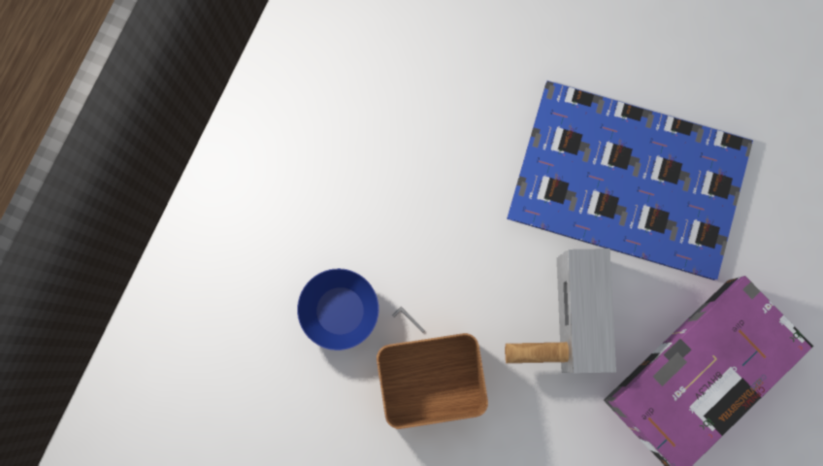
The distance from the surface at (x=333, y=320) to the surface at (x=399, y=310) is 7.5cm.
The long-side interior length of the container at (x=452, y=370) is 10.6cm.
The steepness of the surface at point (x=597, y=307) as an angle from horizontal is 0°.
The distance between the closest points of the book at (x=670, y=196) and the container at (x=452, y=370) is 14.2cm.
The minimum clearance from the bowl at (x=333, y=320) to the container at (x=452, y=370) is 1.9cm.
